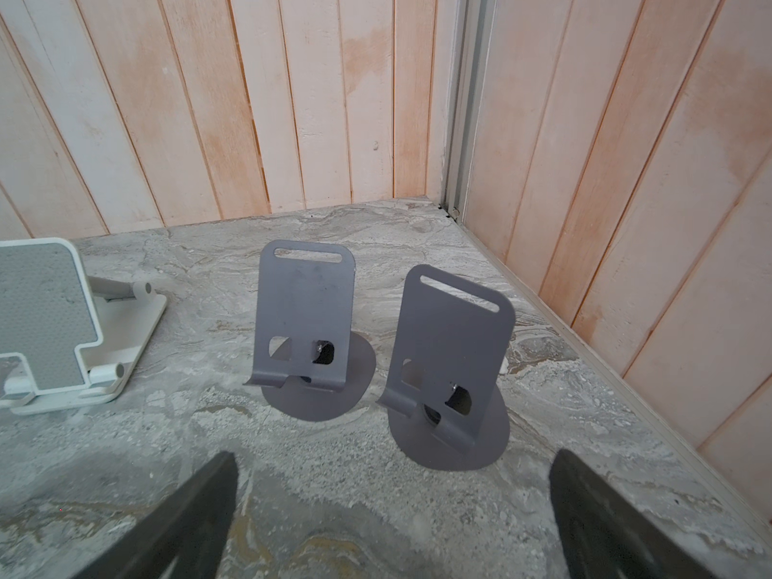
Is the dark grey phone stand at pixel (442, 396) positioned less than 6 centimeters from the arm's fingertips? Answer: No.
